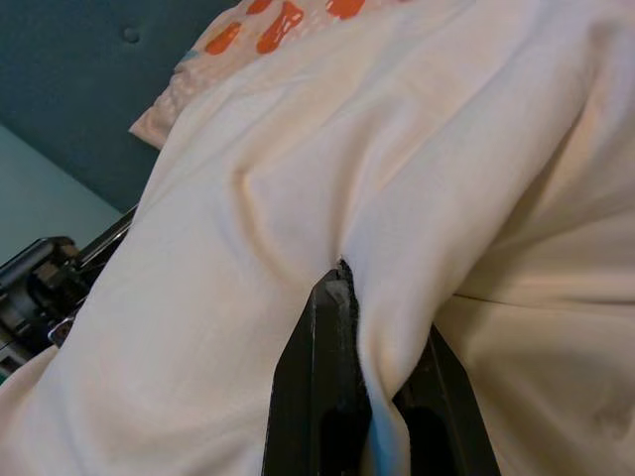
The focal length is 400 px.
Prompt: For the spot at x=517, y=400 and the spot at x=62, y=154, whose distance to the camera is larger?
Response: The spot at x=62, y=154.

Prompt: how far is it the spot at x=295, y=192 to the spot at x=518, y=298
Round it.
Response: 0.06 m.

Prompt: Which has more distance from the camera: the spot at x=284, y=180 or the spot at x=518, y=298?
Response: The spot at x=284, y=180.

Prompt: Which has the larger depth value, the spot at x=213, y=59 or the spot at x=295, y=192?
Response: The spot at x=213, y=59.

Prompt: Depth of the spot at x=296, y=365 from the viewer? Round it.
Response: 0.07 m.

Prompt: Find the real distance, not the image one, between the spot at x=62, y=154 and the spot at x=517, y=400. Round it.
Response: 1.05 m.

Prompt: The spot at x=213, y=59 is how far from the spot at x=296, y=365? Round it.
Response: 0.74 m.

